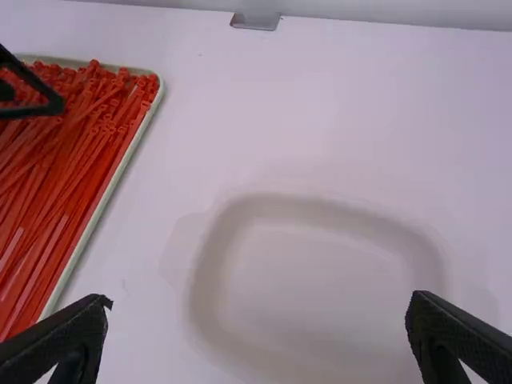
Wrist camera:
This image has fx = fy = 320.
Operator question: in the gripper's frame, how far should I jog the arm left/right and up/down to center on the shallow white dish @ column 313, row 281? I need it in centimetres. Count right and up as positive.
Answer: (4.5, -10.5)
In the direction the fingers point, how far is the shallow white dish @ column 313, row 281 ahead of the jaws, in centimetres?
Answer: 13.4
